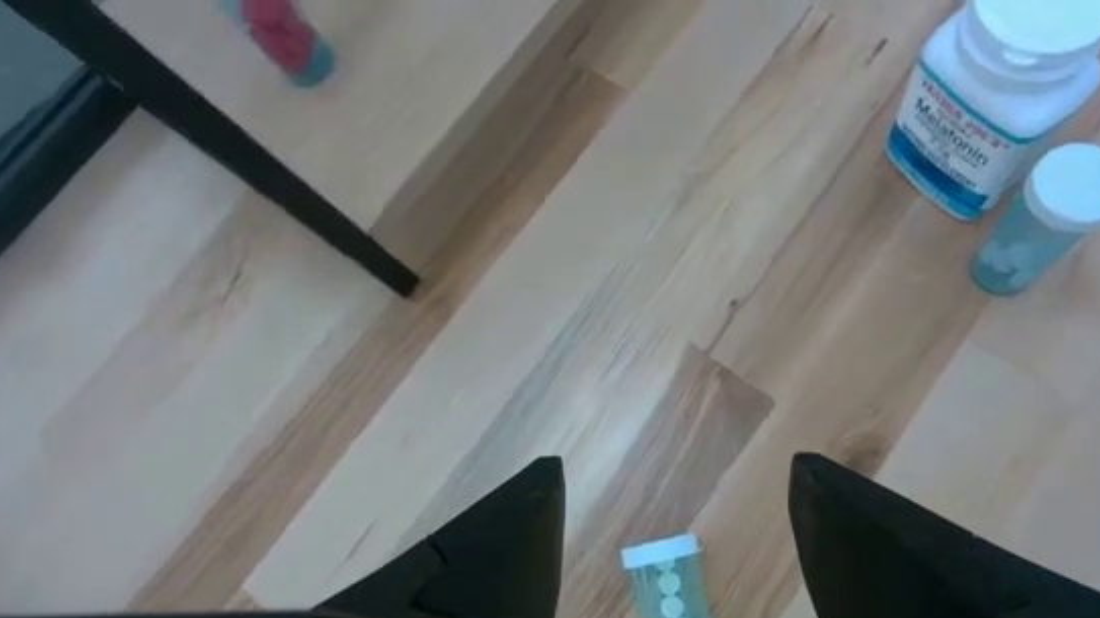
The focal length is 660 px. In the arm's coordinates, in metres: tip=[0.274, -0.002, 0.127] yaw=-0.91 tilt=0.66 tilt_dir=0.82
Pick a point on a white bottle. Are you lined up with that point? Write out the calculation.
White bottle: pixel (1007, 78)
Going straight down, the gripper lands at: (692, 532)
Gap right in the image ≈ 0.098 m
Gap up in the image ≈ 0.125 m
Image right, in the arm's axes = (cos(yaw), sin(yaw)) = (cos(-0.91), sin(-0.91)) = (0.614, -0.790)
Image up, in the arm's axes = (-sin(yaw), cos(yaw)) = (0.790, 0.614)
Move = gap right · image right + gap up · image up = 0.098 · (0.614, -0.790) + 0.125 · (0.790, 0.614) = (0.159, -0.001) m
Goal = tip + move = (0.274, -0.002) + (0.159, -0.001) = (0.433, -0.003) m
Length of the move = √(0.159² + (-0.001)²) = 0.159 m
Lined up (within 0.02 m)? 0.159 ≥ 0.02, so no
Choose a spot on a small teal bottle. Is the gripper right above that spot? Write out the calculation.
Small teal bottle: pixel (1076, 195)
Going straight down, the gripper lands at: (692, 532)
Gap right in the image ≈ 0.116 m
Gap up in the image ≈ 0.091 m
Image right, in the arm's axes = (cos(yaw), sin(yaw)) = (cos(-0.91), sin(-0.91)) = (0.614, -0.790)
Image up, in the arm's axes = (-sin(yaw), cos(yaw)) = (0.790, 0.614)
Move = gap right · image right + gap up · image up = 0.116 · (0.614, -0.790) + 0.091 · (0.790, 0.614) = (0.143, -0.036) m
Goal = tip + move = (0.274, -0.002) + (0.143, -0.036) = (0.417, -0.038) m
Length of the move = √(0.143² + (-0.036)²) = 0.147 m
Lined up (within 0.02 m)? 0.147 ≥ 0.02, so no
